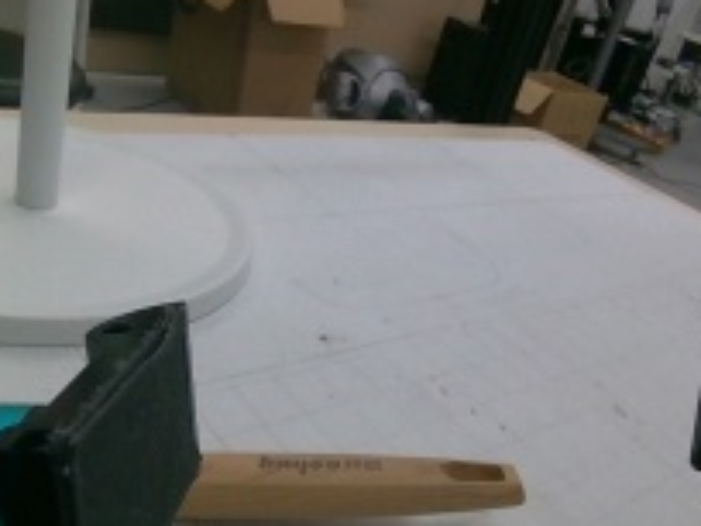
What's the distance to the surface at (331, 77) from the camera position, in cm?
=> Around 274.7 cm
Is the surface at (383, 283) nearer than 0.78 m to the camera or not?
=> Yep
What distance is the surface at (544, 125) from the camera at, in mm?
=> Around 2867 mm
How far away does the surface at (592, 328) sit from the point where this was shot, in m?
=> Around 0.420 m
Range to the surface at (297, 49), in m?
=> Around 2.397 m
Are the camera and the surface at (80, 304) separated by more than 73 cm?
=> Nope
